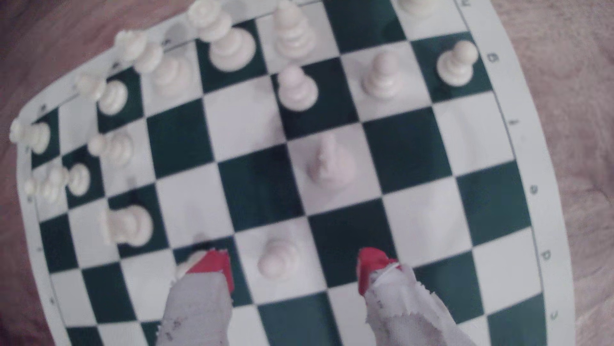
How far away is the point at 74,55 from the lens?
0.210 m

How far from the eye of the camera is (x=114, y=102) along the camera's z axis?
0.642 feet

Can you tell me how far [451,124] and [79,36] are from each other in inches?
9.95

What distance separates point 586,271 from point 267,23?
23.2 centimetres

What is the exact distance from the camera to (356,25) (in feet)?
0.637

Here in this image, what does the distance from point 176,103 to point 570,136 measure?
222 mm

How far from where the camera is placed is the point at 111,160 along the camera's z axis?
19.0 cm

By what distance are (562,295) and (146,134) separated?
0.250 m

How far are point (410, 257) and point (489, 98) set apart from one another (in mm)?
92

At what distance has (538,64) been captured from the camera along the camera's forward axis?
0.610 ft

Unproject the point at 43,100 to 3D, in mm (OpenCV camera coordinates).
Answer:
(-203, -58, 208)

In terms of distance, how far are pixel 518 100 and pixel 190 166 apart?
177 mm

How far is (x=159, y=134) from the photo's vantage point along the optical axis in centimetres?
19.8

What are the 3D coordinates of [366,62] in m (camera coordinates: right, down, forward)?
(0.022, -0.060, 0.192)

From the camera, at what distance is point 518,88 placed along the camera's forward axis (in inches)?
7.28

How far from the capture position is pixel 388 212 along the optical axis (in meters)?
0.185

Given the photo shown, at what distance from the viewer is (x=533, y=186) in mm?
180

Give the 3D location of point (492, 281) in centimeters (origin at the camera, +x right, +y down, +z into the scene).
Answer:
(8.6, 5.1, 17.7)
